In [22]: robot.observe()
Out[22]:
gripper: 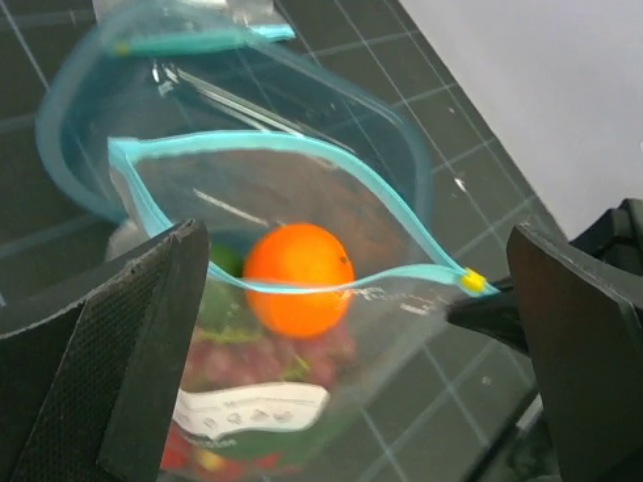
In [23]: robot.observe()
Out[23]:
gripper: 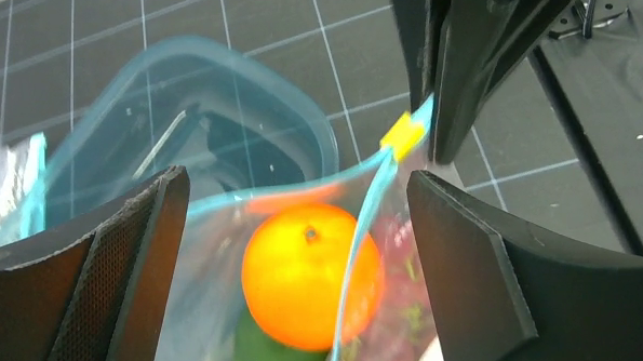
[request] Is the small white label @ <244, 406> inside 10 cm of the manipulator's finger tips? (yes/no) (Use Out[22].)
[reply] No.
